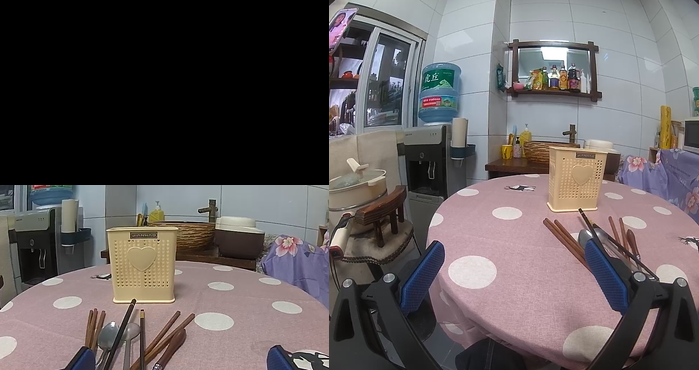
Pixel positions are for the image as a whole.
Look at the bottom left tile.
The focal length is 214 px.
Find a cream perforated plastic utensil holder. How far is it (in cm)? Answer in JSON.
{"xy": [142, 269], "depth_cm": 42.1}
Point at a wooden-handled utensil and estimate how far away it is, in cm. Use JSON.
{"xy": [171, 347], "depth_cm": 28.4}
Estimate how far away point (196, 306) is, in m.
0.437
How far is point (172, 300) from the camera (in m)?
0.454
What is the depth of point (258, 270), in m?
0.921
